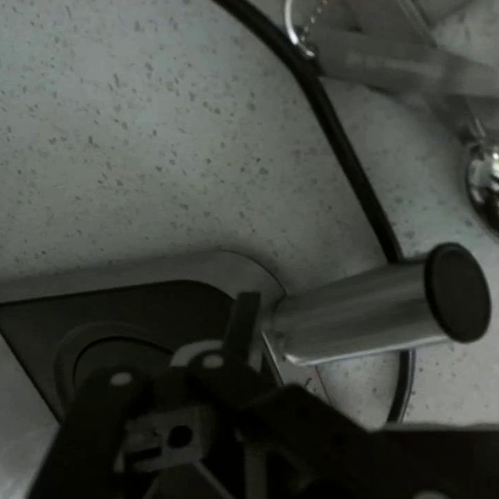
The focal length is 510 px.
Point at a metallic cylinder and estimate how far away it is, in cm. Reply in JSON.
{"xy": [415, 303], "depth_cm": 16.0}
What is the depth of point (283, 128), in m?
0.20
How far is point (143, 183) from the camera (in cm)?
23.8
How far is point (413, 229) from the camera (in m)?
0.20
